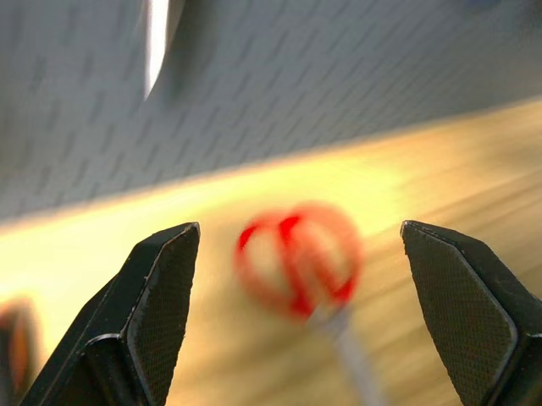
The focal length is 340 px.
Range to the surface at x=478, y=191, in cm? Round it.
33 cm

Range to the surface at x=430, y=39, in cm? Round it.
31 cm

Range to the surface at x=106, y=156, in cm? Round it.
27 cm

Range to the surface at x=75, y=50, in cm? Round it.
20 cm

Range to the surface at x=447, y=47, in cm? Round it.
33 cm

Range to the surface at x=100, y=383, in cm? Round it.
6 cm

